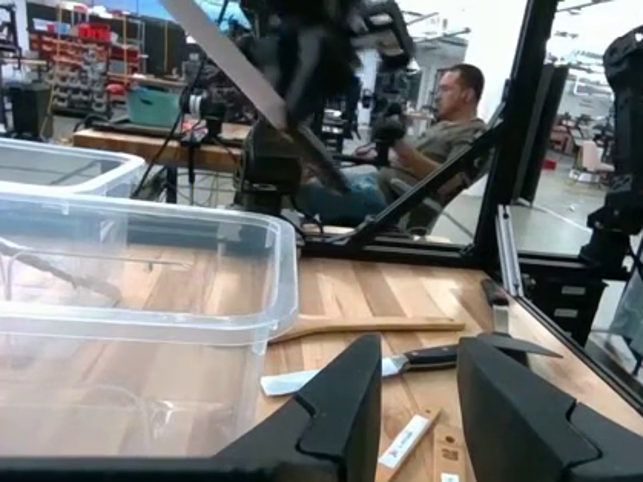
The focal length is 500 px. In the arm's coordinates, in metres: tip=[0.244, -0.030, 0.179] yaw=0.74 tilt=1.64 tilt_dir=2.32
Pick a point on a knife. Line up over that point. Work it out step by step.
Knife: at (425, 359)
Where the gripper would land: below the image
Gap right in the image: about 0.064 m
Gap up in the image: about 0.389 m
Image right, in the arm's axes = (cos(yaw), sin(yaw)) = (cos(0.74), sin(0.74)) = (0.738, 0.674)
Image up, in the arm's axes = (-sin(yaw), cos(yaw)) = (-0.674, 0.738)
Move = gap right * image right + gap up * image up = 0.064 * (0.738, 0.674) + 0.389 * (-0.674, 0.738) = (-0.215, 0.330) m
New position = tip + move = (0.244, -0.030) + (-0.215, 0.330) = (0.029, 0.300) m
Length of the move = sqrt((-0.215)^2 + 0.330^2) = 0.394 m
Lined up already (within 0.02 m)? 0.394 >= 0.02, so no
